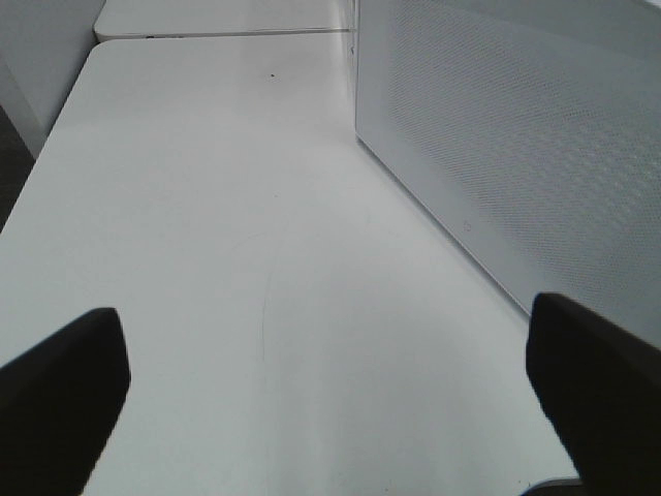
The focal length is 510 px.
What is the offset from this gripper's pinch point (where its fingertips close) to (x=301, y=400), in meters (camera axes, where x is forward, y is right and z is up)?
(0.244, -0.020, -0.093)

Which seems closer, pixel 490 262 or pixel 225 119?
pixel 490 262

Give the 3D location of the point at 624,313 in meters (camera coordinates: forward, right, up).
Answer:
(0.310, 0.178, -0.053)

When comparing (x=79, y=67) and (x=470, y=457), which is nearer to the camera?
(x=470, y=457)

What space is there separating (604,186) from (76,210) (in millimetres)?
445

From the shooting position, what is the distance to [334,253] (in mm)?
450

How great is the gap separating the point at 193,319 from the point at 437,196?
23.1 centimetres

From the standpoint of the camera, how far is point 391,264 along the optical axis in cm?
44.2

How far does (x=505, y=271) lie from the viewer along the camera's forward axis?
40.4 centimetres

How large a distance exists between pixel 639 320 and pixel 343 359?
0.20 meters

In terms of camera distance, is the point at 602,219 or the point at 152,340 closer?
the point at 602,219

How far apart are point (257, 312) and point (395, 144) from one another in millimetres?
200

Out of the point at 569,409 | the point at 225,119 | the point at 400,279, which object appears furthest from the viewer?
the point at 225,119

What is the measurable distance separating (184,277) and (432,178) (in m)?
0.23

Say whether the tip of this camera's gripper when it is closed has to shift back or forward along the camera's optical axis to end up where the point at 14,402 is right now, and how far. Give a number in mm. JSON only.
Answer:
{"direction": "back", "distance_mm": 39}

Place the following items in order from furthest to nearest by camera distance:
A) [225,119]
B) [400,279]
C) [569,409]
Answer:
[225,119] > [400,279] > [569,409]

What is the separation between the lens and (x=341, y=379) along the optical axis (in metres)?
0.37

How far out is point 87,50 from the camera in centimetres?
69.4

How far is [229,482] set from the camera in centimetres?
33.1

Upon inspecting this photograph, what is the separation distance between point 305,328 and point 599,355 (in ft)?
1.05

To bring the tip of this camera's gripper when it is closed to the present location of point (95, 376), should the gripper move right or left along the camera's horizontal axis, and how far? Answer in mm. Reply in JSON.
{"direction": "left", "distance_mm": 48}

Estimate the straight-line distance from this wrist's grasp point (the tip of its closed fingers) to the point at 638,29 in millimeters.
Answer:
221

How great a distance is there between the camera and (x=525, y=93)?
0.31 m

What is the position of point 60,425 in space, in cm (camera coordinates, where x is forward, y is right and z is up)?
(9.4, -4.9, -3.7)

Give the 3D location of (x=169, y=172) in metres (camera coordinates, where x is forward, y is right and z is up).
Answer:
(0.525, -0.163, 0.055)

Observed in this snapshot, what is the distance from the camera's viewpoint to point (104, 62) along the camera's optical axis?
2.176ft

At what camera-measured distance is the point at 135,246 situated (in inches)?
18.17
